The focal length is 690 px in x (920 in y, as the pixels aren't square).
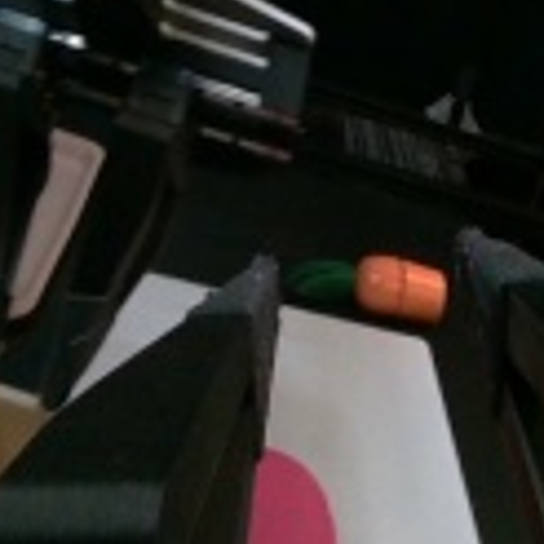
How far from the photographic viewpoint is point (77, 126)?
0.639 m

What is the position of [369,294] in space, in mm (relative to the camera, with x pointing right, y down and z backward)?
(75, 12, -530)

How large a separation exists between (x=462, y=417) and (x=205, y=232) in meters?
0.231

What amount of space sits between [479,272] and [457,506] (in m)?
0.314

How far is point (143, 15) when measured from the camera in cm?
24.2

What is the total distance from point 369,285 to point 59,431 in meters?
0.451

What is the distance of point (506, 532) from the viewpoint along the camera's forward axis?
1.345 ft

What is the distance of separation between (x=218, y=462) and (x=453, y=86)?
2.732ft

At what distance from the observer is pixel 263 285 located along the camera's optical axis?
0.426 feet

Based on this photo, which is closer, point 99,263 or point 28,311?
point 99,263

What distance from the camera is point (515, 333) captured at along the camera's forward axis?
0.111m

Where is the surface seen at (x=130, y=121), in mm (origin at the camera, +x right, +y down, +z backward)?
(-47, -38, -235)

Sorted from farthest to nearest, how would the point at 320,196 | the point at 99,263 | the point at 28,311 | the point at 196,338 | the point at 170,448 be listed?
the point at 320,196 → the point at 28,311 → the point at 99,263 → the point at 196,338 → the point at 170,448

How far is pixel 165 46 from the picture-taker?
24.6cm

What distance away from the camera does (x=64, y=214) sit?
0.534m

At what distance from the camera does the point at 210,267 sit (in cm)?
53.9

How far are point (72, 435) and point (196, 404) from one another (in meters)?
0.015

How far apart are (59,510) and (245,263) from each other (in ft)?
1.567

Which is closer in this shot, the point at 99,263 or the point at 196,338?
the point at 196,338

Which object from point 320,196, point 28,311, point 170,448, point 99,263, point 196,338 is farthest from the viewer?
point 320,196

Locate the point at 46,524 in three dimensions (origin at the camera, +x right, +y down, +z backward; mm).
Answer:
(-23, 19, -77)

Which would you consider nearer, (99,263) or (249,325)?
(249,325)

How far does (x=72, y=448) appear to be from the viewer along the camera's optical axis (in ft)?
0.280
